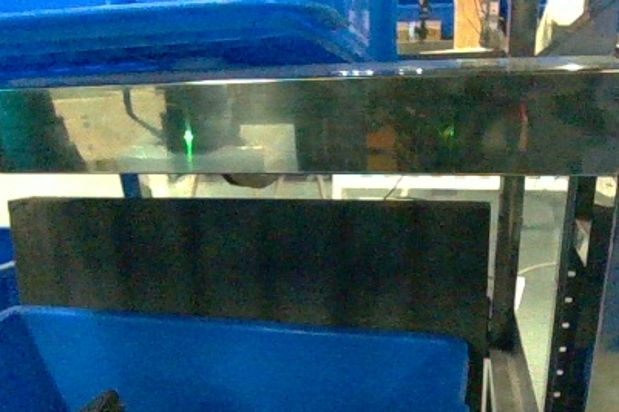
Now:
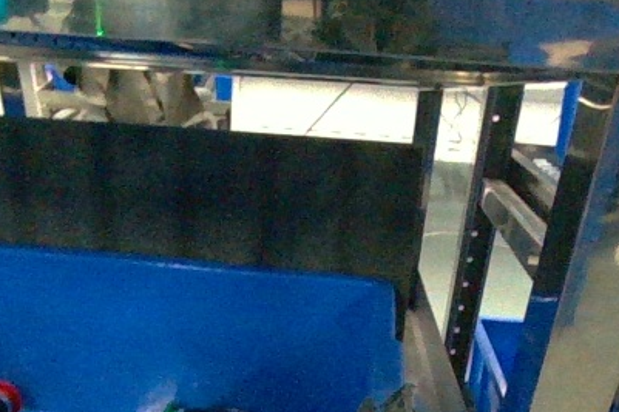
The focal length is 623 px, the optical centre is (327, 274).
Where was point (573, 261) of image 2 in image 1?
[599, 347]
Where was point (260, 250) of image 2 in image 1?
[338, 312]
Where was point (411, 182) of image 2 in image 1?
[480, 241]
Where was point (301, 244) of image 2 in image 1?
[377, 305]
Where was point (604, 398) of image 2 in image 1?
out of view
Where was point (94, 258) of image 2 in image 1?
[190, 323]
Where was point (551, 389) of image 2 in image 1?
out of view
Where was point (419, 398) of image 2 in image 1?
out of view
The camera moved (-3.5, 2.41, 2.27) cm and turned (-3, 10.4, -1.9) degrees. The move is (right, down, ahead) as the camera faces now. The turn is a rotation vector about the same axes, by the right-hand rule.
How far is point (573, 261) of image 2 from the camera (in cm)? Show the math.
Same point in image 1: (599, 347)
Lens distortion: small
Corrected for the turn = (599, 347) rotated by (3, -10.4, 1.9) degrees = (470, 317)
Disparity in x = 470 - 573 = -103 px
Pixels from centre = 470 - 327 = 143 px
Depth = (focal length * move right - pixels from centre * move ahead) / disparity = (623 * (-3.5) - 143 * 2.27) / (-103) = (-2180.5 - 324.61) / (-103) = -2505.11 / (-103) = 24.3 cm
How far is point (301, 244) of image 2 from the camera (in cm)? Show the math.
Same point in image 1: (377, 305)
Lens distortion: small
Corrected for the turn = (377, 305) rotated by (3, -10.4, 1.9) degrees = (263, 272)
Disparity in x = 263 - 301 = -38 px
Pixels from centre = 263 - 327 = -64 px
Depth = (focal length * move right - pixels from centre * move ahead) / disparity = (623 * (-3.5) - (-64) * 2.27) / (-38) = (-2180.5 - (-145.28)) / (-38) = -2035.22 / (-38) = 53.6 cm
